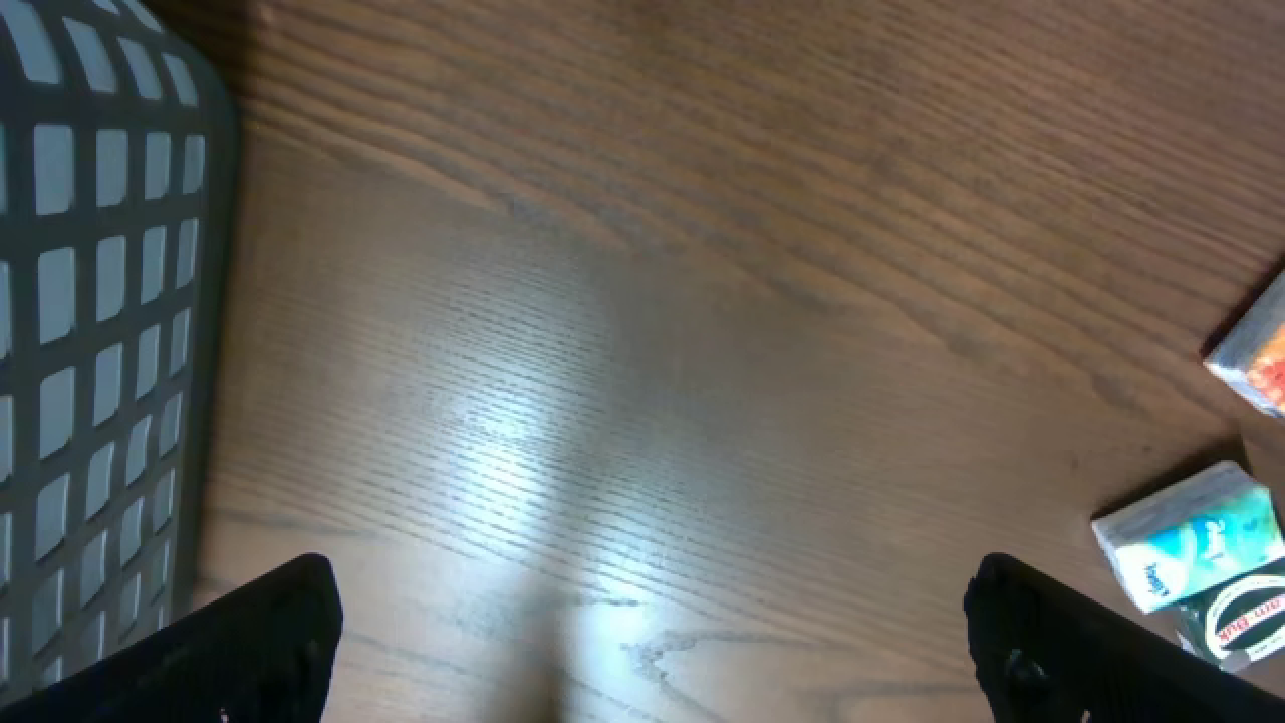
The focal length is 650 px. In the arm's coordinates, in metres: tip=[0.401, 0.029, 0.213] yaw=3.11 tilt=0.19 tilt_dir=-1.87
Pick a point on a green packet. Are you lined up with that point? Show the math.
Green packet: at (1189, 539)
Where the gripper would land: (620, 311)
Offset right in the image ≈ 0.287 m
Offset up in the image ≈ -0.112 m
Image right, in the arm's axes = (cos(yaw), sin(yaw)) = (cos(3.11), sin(3.11)) = (-1.000, 0.032)
Image up, in the arm's axes = (-sin(yaw), cos(yaw)) = (-0.032, -1.000)
Move = offset right × image right + offset up × image up = 0.287 × (-1.000, 0.032) + (-0.112) × (-0.032, -1.000) = (-0.283, 0.121) m
New position = tip + move = (0.401, 0.029) + (-0.283, 0.121) = (0.118, 0.150) m
Distance to move = √((-0.283)² + 0.121²) = 0.308 m
Lined up (within 0.02 m)? 0.308 ≥ 0.02, so no
